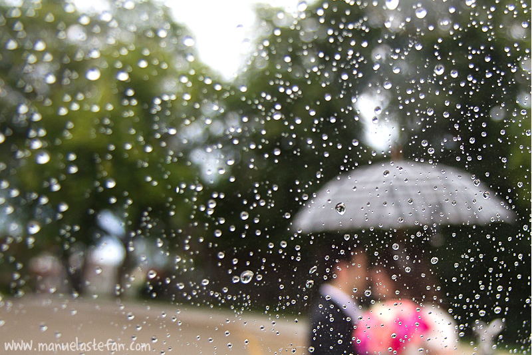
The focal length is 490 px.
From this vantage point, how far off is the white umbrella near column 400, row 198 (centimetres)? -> 229.3 centimetres from the camera.
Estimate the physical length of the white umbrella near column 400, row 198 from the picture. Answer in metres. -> About 0.960 metres, I think.
